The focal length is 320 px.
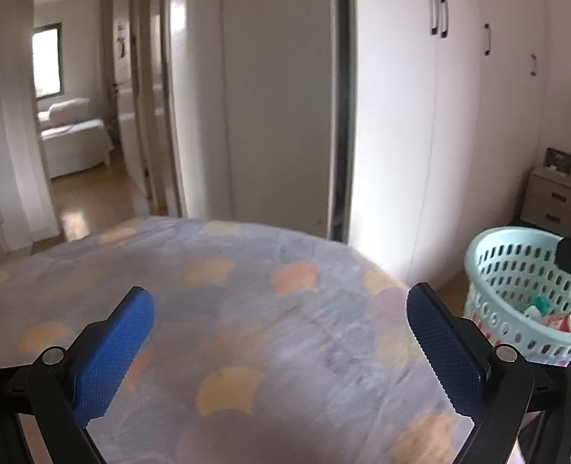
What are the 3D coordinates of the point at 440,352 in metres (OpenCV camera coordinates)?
(0.047, 0.038, 0.083)

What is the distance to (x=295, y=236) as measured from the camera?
384mm

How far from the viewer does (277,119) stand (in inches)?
30.23

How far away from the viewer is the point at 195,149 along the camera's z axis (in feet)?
3.321

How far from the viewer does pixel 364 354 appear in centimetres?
23.7

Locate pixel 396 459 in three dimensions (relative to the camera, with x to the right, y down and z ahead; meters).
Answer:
(0.072, 0.150, 0.157)

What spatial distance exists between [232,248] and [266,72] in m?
0.579

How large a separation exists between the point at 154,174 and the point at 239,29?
1549 mm

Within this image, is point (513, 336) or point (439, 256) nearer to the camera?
point (513, 336)

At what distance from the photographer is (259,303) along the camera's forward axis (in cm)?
29.0

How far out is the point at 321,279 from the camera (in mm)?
319

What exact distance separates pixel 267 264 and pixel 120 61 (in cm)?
269.5

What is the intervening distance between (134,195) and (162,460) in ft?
8.755

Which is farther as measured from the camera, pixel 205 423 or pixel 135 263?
pixel 135 263

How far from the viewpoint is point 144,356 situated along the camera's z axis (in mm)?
228

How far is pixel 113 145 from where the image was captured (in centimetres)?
333.6

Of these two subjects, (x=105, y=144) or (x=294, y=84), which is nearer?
(x=294, y=84)
